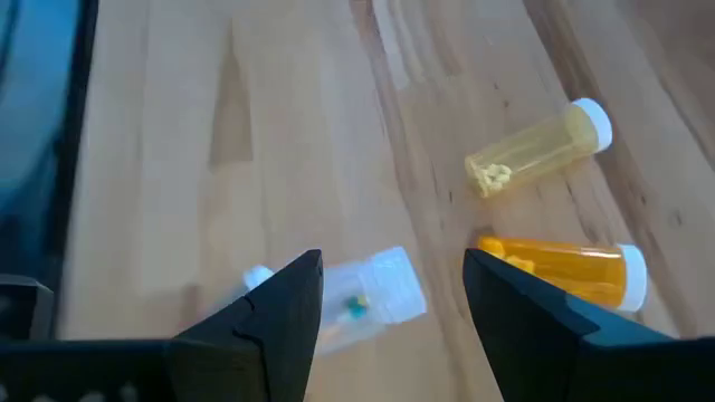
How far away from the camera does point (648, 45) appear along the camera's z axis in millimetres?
192

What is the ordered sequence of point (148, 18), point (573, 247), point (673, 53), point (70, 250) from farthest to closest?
point (148, 18)
point (70, 250)
point (673, 53)
point (573, 247)

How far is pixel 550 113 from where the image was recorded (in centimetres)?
19.2

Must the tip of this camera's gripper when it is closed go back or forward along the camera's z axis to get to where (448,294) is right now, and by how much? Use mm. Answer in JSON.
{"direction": "forward", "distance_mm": 65}

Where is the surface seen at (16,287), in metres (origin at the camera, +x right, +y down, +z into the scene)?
(-0.191, 0.047, 0.196)

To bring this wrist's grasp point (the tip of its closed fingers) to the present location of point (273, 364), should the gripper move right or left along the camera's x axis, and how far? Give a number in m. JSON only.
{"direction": "left", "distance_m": 0.027}

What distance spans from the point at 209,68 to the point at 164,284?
151 millimetres

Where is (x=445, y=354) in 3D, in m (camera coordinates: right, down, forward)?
(0.037, 0.070, 0.166)

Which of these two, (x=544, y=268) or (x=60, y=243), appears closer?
(x=544, y=268)

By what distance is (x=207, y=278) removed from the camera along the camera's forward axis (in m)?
0.20

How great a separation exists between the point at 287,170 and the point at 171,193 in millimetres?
79

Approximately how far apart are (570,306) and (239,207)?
0.19m

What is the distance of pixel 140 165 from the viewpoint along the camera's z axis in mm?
242

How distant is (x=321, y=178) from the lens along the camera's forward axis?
0.688ft

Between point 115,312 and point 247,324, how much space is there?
0.20 m

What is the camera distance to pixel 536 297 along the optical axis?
0.242 ft

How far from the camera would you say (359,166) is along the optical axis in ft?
0.68

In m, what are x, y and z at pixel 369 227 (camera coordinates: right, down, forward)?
(0.002, 0.014, 0.194)

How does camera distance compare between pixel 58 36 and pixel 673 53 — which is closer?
pixel 673 53

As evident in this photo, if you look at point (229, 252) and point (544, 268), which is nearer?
point (544, 268)

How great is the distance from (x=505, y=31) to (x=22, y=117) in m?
0.36

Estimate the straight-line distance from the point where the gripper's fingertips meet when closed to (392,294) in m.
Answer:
0.07

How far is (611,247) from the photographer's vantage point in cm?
15.0

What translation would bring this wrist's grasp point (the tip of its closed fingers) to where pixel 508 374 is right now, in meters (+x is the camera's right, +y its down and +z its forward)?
(0.022, 0.021, -0.028)

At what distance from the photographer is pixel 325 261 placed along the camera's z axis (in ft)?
0.63

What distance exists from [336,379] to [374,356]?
0.070 feet

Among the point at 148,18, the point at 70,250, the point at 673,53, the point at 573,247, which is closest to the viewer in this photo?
the point at 573,247
